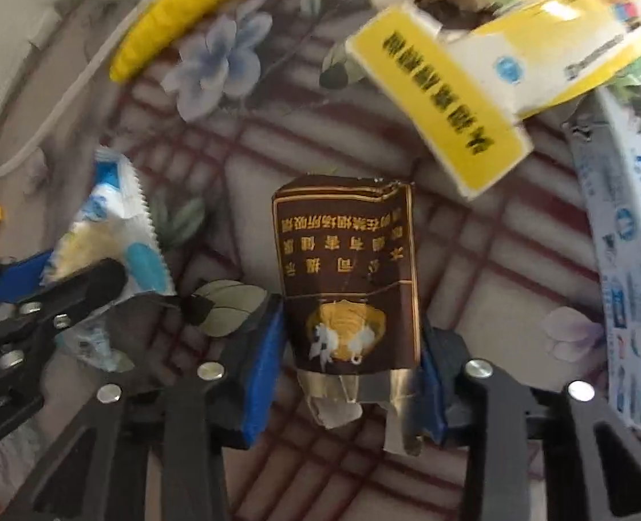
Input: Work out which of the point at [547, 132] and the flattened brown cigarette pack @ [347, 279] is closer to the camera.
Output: the flattened brown cigarette pack @ [347, 279]
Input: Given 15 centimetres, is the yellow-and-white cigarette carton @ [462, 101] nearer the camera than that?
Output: yes
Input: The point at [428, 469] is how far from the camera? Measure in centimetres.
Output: about 13.0 centimetres
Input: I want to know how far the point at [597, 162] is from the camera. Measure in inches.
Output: about 4.3 inches
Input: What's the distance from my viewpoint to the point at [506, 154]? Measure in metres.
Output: about 0.096 metres
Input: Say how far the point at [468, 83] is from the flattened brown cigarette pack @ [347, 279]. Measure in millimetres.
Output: about 73 millimetres
